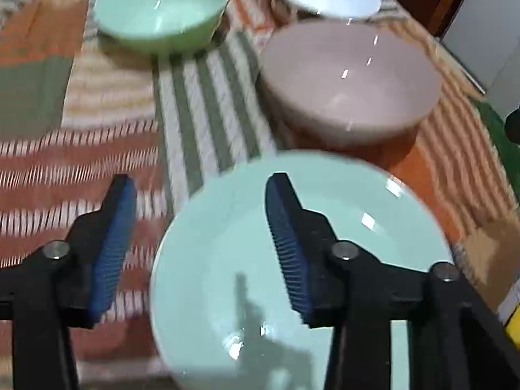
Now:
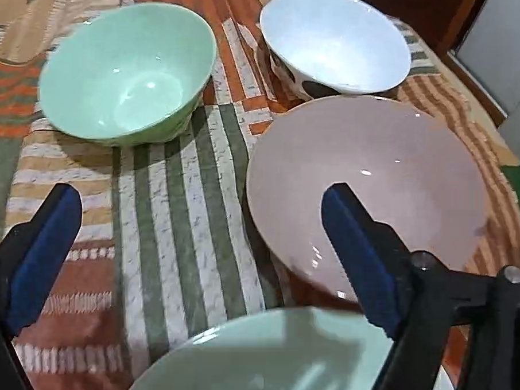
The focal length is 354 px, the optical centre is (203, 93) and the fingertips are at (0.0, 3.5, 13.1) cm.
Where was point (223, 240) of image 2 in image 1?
[243, 112]
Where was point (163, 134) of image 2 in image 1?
[194, 43]
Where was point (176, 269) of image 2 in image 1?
[208, 131]
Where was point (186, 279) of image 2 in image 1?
[216, 137]
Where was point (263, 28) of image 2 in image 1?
out of view
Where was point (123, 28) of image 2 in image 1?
out of view
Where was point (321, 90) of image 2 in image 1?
[312, 16]
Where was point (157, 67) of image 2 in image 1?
out of view
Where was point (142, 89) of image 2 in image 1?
[175, 13]
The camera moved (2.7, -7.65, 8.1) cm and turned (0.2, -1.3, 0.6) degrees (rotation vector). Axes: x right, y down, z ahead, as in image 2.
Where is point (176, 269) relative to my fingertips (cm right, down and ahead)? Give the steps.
Same point in image 1: (208, 131)
Lens distortion: too large to triangulate
Depth ≈ 19.4 cm
Right of the camera ≈ -1.6 cm
Down from the camera ≈ 10.7 cm
From the fingertips = (right, down, depth) - fingertips = (-1.6, 10.7, 19.4) - (0.0, 3.5, 13.1) = (-1.6, 7.2, 6.3) cm
Would the fingertips close on that exact spot? no
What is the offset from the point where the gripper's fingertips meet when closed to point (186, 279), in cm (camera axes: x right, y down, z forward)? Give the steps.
Same point in image 1: (216, 137)
Lens distortion: too large to triangulate
Depth ≈ 19.0 cm
Right of the camera ≈ -1.0 cm
Down from the camera ≈ 11.1 cm
From the fingertips = (right, down, depth) - fingertips = (-1.0, 11.1, 19.0) - (0.0, 3.5, 13.1) = (-1.0, 7.6, 5.9) cm
Would the fingertips close on that exact spot? no
